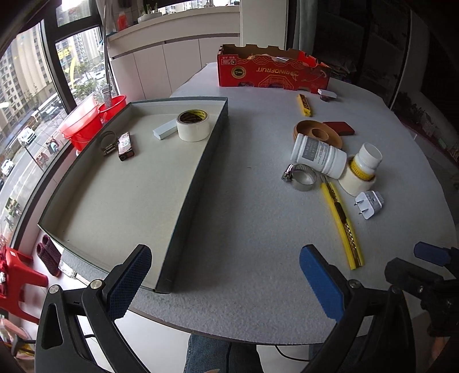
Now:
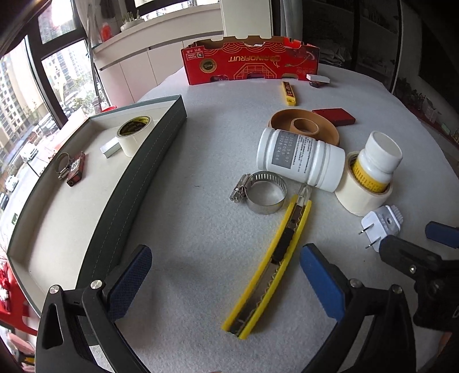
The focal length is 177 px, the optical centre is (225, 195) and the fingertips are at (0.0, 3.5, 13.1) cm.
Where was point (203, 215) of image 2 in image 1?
[258, 189]
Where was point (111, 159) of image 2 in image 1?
[165, 141]
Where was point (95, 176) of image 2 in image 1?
[150, 153]
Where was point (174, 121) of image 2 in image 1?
[223, 118]
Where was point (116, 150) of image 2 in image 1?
[170, 134]
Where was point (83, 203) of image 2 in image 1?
[144, 175]
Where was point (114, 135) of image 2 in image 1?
[165, 121]
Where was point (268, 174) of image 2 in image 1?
[302, 166]
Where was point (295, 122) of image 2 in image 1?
[312, 130]
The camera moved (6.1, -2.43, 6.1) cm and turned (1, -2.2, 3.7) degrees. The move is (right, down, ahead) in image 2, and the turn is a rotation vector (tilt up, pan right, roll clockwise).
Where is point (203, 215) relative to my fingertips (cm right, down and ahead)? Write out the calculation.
Match in image 1: (258, 189)
Lens distortion: small
Corrected for the turn = (258, 189) rotated by (-1, 2.2, -3.7) degrees = (265, 190)
Parallax in x = 265 - 203 = 62 px
Pixels from centre = 265 - 225 = 40 px
Depth = (focal length * move right - pixels from centre * move ahead) / parallax = (177 * 6.1 - 40 * 6.1) / 62 = (1079.7 - 244) / 62 = 835.7 / 62 = 13.5 cm
Right of the camera = (x - centre x) * depth / focal length = (203 - 225) * 13.5 / 177 = -1.7 cm
Down from the camera = (y - centre y) * depth / focal length = (215 - 195) * 13.5 / 177 = 1.5 cm
From the fingertips = (right, down, depth) - fingertips = (-1.7, 1.5, 13.5) - (0.0, 3.5, 13.1) = (-1.7, -2.0, 0.4) cm
Would the fingertips close on that exact spot? maybe
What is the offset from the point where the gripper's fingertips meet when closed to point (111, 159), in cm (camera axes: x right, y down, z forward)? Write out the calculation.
Match in image 1: (165, 141)
Lens distortion: too large to triangulate
Estimated depth ~ 18.8 cm
Right of the camera ~ -14.6 cm
Down from the camera ~ -4.7 cm
From the fingertips = (right, down, depth) - fingertips = (-14.6, -4.7, 18.8) - (0.0, 3.5, 13.1) = (-14.6, -8.2, 5.7) cm
Would the fingertips close on that exact spot? no
